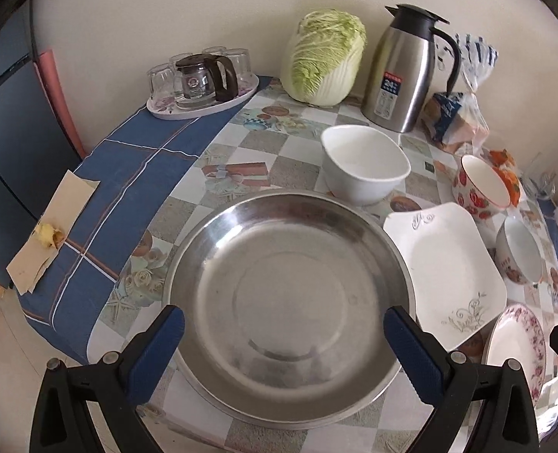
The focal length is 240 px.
Q1. depth from camera for the round steel plate at pixel <287, 306>
Tell me briefly.
A1. Somewhere near 22.0 cm.

Q2. depth from camera for the spot at <268, 380>
Tell me briefly.
A2. Somewhere near 17.8 cm.

Q3. depth from camera for the spot at <245, 396>
Tell me briefly.
A3. Somewhere near 16.1 cm.

Q4. depth from camera for the spot at <254, 438>
Tell me briefly.
A4. Somewhere near 14.3 cm.

Q5. depth from camera for the spot at <319, 258>
Tell me briefly.
A5. Somewhere near 25.1 cm.

